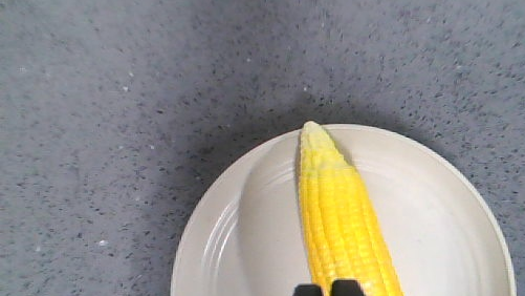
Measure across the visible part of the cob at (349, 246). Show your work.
Real size ≈ 4.4 cm
Edge pixels: (308, 260), (382, 236)
Size in pixels = √((382 - 308)² + (260 - 236)²) = 78 px
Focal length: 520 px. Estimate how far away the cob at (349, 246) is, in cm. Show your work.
Distance from the camera = focal length × real size / size in pixels = 520 × 4.4 / 78 = 29.3 cm
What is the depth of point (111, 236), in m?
0.330
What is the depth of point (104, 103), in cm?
34.7
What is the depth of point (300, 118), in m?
0.345
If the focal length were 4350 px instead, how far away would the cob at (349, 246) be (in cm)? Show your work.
Distance from the camera = focal length × real size / size in pixels = 4350 × 4.4 / 78 = 245.4 cm
